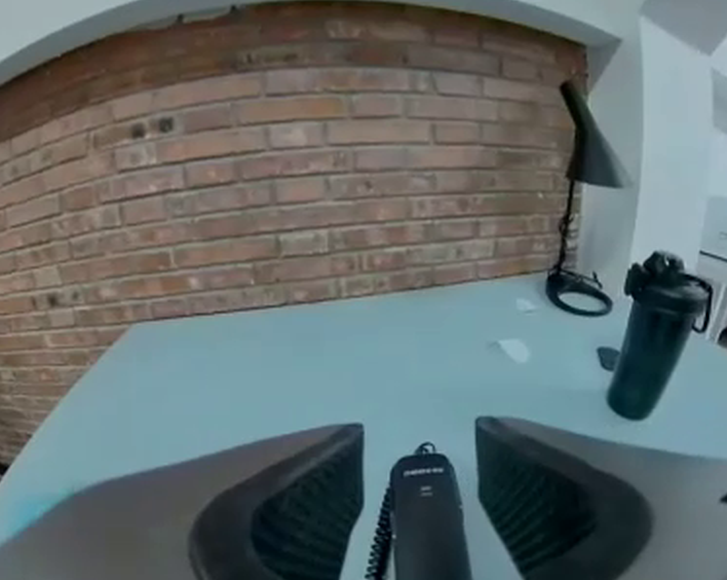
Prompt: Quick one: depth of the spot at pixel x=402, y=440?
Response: 32.5 centimeters

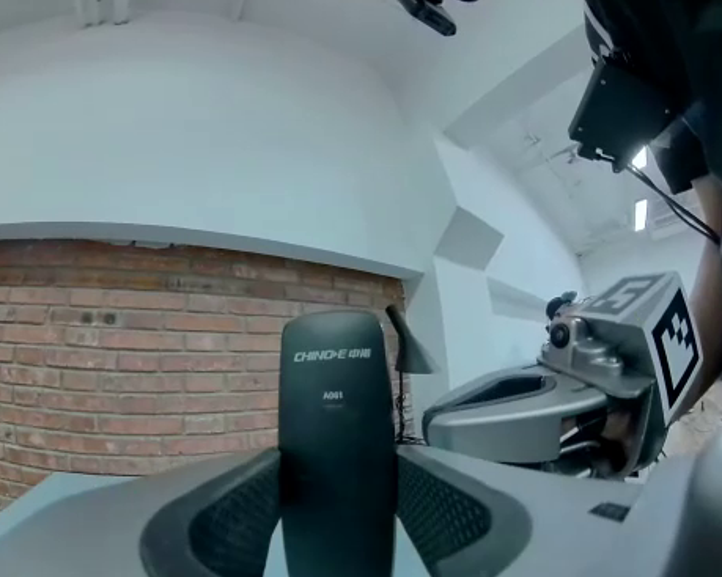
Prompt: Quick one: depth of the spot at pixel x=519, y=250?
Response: 177.7 centimeters

